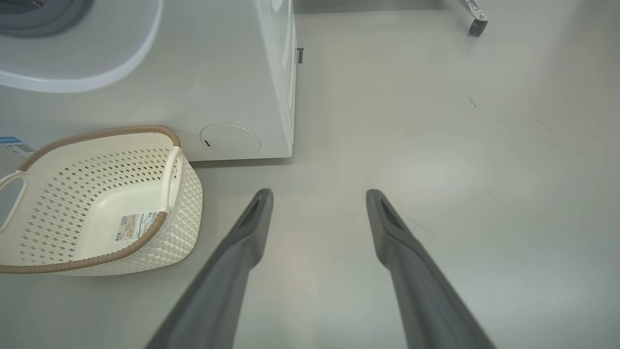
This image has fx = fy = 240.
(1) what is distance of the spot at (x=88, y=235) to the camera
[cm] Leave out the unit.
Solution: 46.5
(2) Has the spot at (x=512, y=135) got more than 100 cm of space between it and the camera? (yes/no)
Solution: no
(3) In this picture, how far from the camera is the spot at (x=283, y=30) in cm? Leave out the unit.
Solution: 44.0
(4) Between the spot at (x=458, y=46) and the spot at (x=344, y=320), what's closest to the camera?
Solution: spot at (x=344, y=320)
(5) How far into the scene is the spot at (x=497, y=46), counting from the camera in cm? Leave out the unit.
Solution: 73.2
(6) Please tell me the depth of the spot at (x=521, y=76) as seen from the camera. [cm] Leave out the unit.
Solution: 65.4
